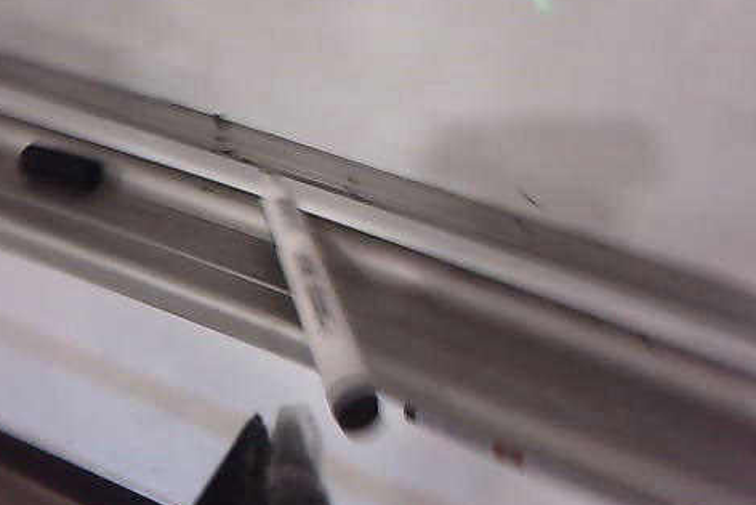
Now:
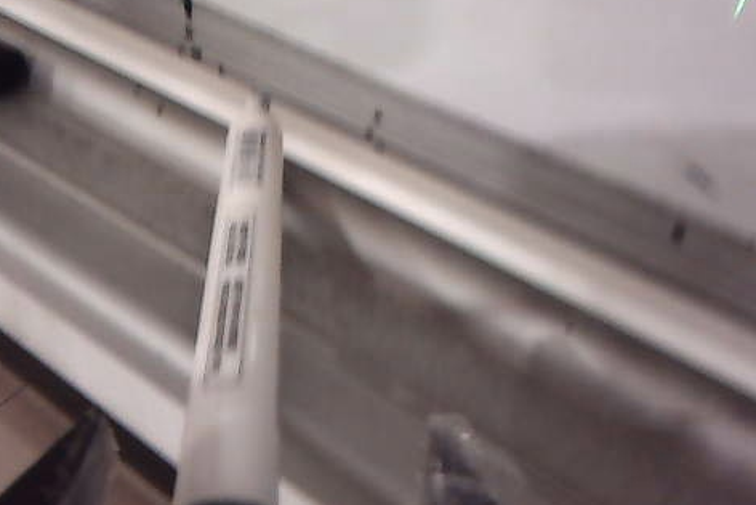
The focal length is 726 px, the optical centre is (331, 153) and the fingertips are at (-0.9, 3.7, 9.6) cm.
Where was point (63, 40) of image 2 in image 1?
[125, 150]
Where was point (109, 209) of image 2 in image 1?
[195, 256]
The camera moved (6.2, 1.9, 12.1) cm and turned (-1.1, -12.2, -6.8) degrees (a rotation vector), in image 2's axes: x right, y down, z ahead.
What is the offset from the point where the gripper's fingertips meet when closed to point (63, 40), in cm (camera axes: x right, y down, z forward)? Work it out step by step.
In image 1: (125, 150)
Lens distortion: small
Without the rotation = (125, 150) rotated by (1.1, 12.2, 6.8) degrees = (287, 122)
Disparity in x = 287 - 63 = 224 px
Pixels from centre = 287 - 331 = -44 px
Depth = (focal length * move right - pixels from centre * move ahead) / disparity = (726 * 6.2 - (-44) * 12.1) / 224 = (4501.2 - (-532.4)) / 224 = 5033.6 / 224 = 22.5 cm
Right of the camera = (x - centre x) * depth / focal length = (63 - 331) * 22.5 / 726 = -8.3 cm
Down from the camera = (y - centre y) * depth / focal length = (40 - 153) * 22.5 / 726 = -3.5 cm
From the fingertips = (right, down, depth) - fingertips = (-8.3, -3.5, 22.5) - (-0.9, 3.7, 9.6) = (-7.4, -7.2, 12.9) cm
Would closing now pinch that exact spot? no
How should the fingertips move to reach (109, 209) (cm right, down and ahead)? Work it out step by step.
In image 1: (195, 256)
Lens distortion: small
Without the rotation = (195, 256) rotated by (1.1, 12.2, 6.8) degrees = (341, 233)
Disparity in x = 341 - 109 = 232 px
Pixels from centre = 341 - 331 = 10 px
Depth = (focal length * move right - pixels from centre * move ahead) / disparity = (726 * 6.2 - 10 * 12.1) / 232 = (4501.2 - 121) / 232 = 4380.2 / 232 = 18.9 cm
Right of the camera = (x - centre x) * depth / focal length = (109 - 331) * 18.9 / 726 = -5.8 cm
Down from the camera = (y - centre y) * depth / focal length = (209 - 153) * 18.9 / 726 = 1.5 cm
From the fingertips = (right, down, depth) - fingertips = (-5.8, 1.5, 18.9) - (-0.9, 3.7, 9.6) = (-4.9, -2.2, 9.3) cm
Would closing now pinch that exact spot? no
